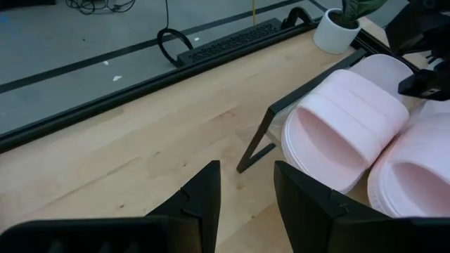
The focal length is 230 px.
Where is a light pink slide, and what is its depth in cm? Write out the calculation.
Position in the image: (346, 120)
Opposite edges: (303, 98), (375, 157)
Size in pixels = √((375 − 303)² + (157 − 98)²) = 93 px
Physical size ≈ 9.0 cm
Depth = focal length × physical size ÷ size in pixels = 230 × 9.0 ÷ 93 = 22.3 cm
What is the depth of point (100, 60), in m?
1.595
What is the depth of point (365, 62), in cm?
31.3
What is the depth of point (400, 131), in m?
0.237
